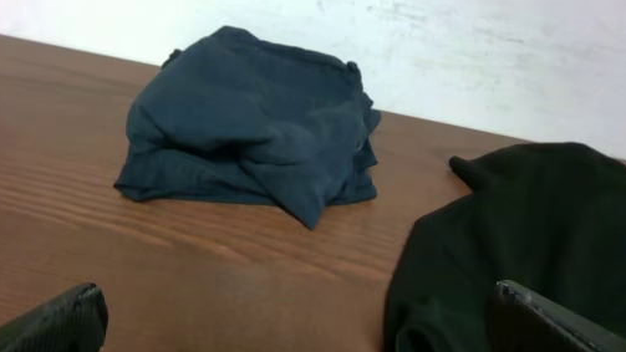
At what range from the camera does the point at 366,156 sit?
42.8 centimetres

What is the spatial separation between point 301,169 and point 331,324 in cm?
12.9

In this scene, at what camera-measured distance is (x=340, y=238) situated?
0.362 m

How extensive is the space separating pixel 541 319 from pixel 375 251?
11.11 inches

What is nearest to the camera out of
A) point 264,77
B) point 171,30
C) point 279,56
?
point 264,77

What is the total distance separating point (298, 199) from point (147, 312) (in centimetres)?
15.1

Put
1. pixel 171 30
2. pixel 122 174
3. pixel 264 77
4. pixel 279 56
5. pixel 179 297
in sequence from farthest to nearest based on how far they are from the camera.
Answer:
pixel 171 30, pixel 279 56, pixel 264 77, pixel 122 174, pixel 179 297

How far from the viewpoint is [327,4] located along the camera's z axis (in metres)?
0.535

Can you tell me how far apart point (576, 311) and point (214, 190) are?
324mm

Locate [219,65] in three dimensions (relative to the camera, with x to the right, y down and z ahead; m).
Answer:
(-0.093, -0.110, 0.393)

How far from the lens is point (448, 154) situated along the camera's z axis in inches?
21.14

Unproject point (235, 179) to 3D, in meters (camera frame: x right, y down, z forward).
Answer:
(-0.069, 0.003, 0.359)

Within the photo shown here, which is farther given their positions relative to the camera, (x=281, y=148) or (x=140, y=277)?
(x=281, y=148)

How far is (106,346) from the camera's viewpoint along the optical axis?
0.239 meters

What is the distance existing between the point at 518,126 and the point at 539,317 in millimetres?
610

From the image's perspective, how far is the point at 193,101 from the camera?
34.6 centimetres

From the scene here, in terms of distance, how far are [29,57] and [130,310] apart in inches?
18.06

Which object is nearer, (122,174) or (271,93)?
(122,174)

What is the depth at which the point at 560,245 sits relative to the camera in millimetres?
410

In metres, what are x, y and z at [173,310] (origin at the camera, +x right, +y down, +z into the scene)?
(-0.093, 0.090, 0.269)

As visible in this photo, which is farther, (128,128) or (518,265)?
(518,265)

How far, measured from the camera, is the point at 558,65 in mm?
563

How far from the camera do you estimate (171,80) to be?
361 mm
